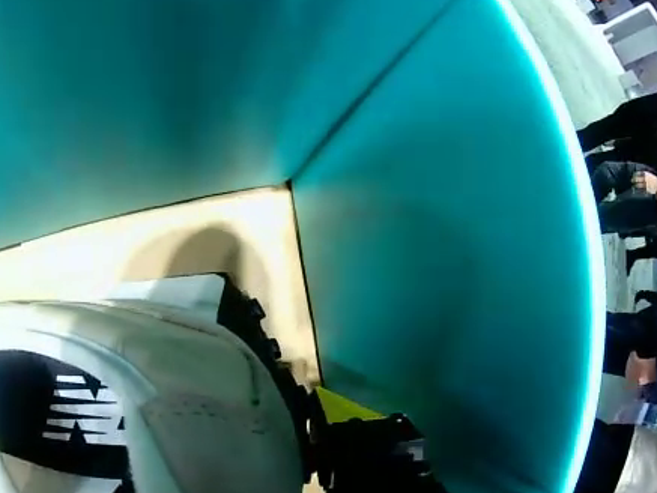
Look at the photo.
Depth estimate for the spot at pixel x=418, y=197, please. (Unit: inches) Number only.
3
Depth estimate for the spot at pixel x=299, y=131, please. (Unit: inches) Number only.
4
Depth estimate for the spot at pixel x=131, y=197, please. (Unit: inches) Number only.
4
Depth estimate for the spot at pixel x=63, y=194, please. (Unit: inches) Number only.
3
